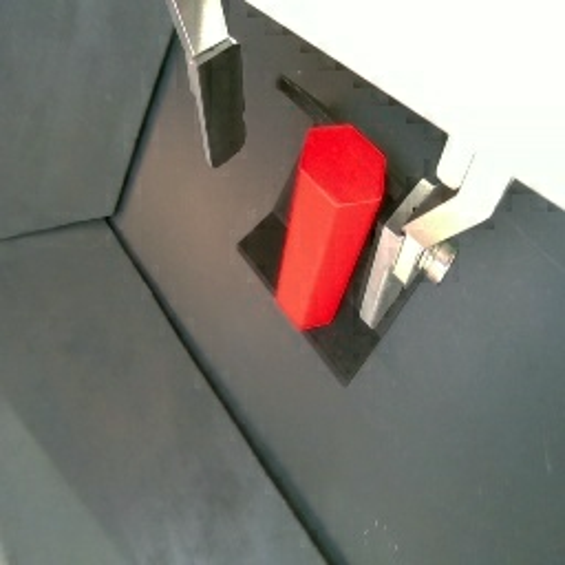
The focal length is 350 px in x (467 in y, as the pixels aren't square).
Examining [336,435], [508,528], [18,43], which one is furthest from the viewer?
[18,43]

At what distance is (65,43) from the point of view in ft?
1.08

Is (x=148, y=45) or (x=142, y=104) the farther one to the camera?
(x=142, y=104)

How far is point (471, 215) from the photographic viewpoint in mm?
92

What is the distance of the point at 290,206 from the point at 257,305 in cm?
7.9

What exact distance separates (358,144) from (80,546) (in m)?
0.34

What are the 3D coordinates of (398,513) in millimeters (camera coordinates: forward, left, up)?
(274, -98, -139)

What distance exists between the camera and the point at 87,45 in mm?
330

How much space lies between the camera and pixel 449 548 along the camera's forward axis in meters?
0.26

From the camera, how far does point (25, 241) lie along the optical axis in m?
0.41

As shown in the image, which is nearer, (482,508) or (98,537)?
(482,508)

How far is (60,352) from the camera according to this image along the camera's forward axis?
0.36 meters

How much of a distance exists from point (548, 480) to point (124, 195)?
43.4 cm

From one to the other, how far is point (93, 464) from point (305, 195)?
286mm

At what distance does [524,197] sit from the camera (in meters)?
0.21

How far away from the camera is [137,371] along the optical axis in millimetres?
354

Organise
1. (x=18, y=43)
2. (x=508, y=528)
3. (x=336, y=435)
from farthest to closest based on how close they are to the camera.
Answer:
1. (x=18, y=43)
2. (x=336, y=435)
3. (x=508, y=528)

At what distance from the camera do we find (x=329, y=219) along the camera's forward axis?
0.586ft

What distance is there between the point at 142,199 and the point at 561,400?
395 mm

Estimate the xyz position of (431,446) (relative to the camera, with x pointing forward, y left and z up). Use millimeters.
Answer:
(257, -117, -93)

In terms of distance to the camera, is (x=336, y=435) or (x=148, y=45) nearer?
(x=336, y=435)

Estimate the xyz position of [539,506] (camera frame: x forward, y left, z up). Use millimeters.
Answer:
(226, -174, -111)

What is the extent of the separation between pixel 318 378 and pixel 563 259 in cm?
18.1
